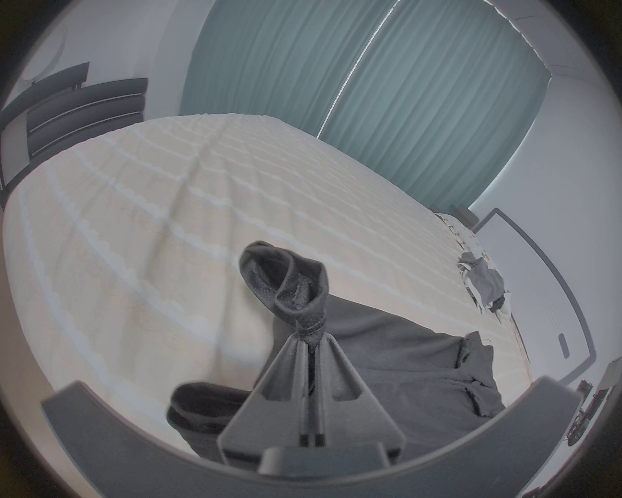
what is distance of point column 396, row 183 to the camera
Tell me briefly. Depth: 56.4 in.
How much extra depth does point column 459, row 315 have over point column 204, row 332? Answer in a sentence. Depth difference is 7.9 in.
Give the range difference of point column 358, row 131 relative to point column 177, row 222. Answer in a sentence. It's 41.9 in deeper.
